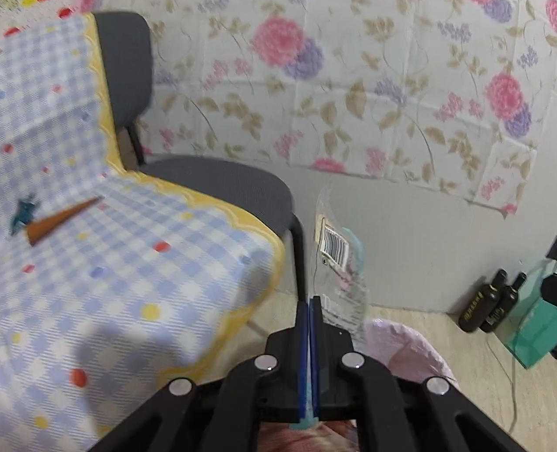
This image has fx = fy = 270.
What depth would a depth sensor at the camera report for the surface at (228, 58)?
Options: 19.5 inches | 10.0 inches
19.5 inches
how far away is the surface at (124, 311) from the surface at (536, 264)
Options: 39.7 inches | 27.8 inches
39.7 inches
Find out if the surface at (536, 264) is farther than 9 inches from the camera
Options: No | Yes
Yes
